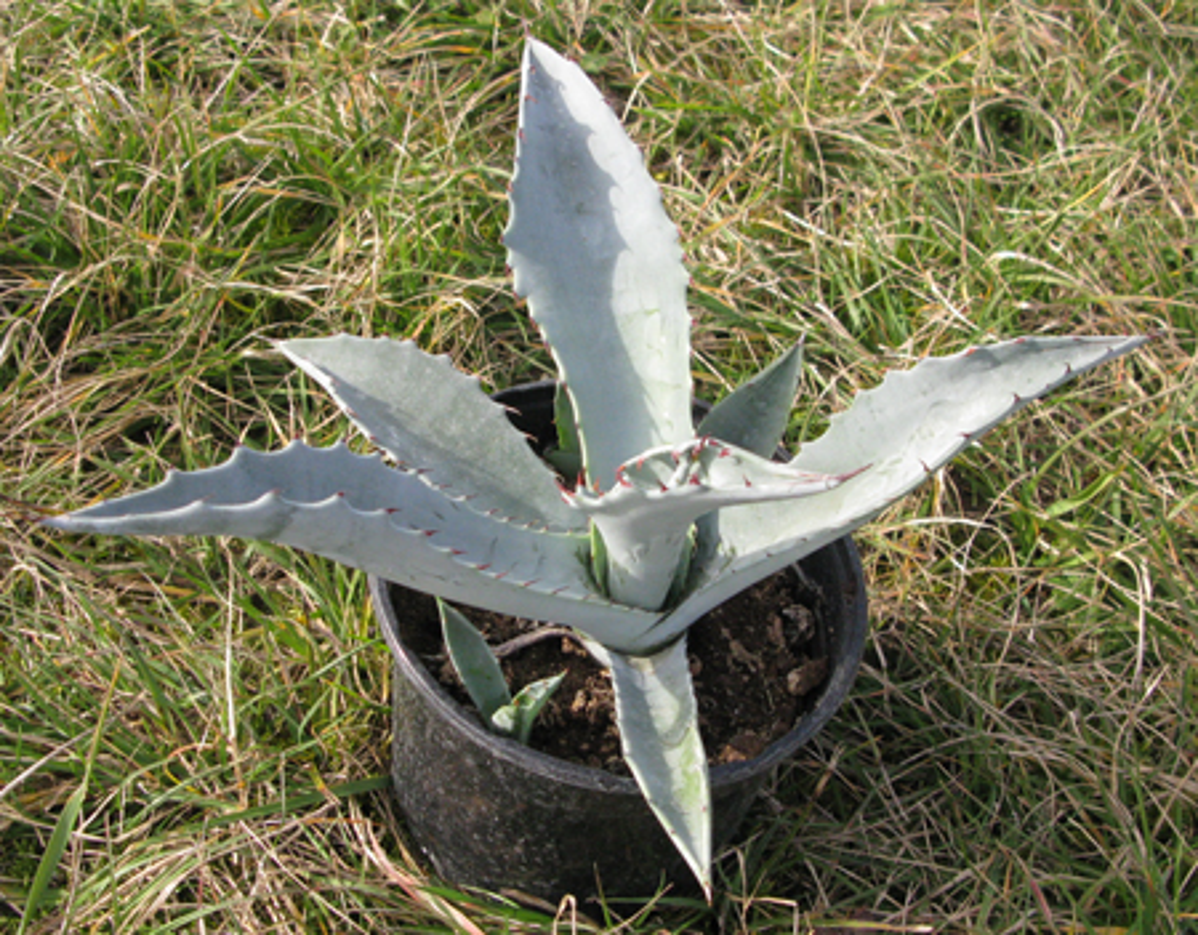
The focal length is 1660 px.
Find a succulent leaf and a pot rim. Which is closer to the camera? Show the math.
Succulent leaf: at (376, 534), depth ≈ 53.5 cm
Pot rim: at (621, 781), depth ≈ 62.8 cm
Compare the depths: 53.5 < 62.8
Closer: succulent leaf
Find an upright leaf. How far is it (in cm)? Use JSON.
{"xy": [600, 265], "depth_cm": 65.2}
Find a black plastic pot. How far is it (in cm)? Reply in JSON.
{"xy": [568, 800], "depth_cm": 64.9}
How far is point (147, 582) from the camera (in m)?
0.861
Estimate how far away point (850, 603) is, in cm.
70.0
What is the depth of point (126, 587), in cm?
84.8
